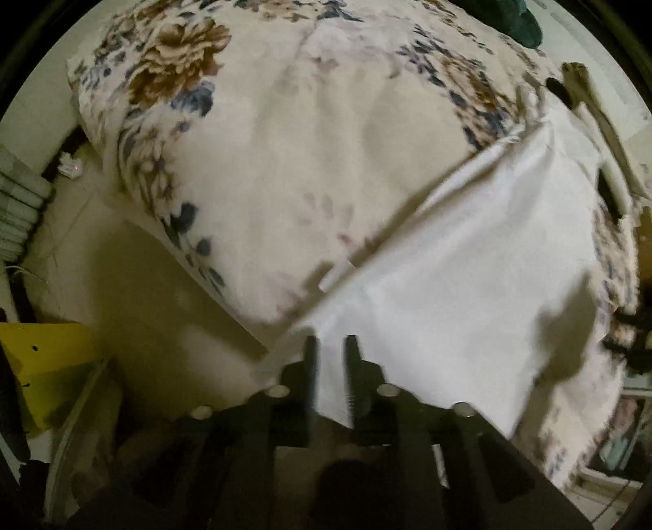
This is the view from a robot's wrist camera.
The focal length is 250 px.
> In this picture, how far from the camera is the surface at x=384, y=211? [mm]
approximately 196 mm
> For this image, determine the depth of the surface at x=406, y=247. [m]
approximately 0.173 m
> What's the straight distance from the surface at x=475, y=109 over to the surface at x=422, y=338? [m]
approximately 0.275 m
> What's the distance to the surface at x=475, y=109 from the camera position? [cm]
approximately 21.1 cm
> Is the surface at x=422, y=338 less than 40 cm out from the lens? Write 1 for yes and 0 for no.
1
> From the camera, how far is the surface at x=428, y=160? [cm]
approximately 19.3 cm
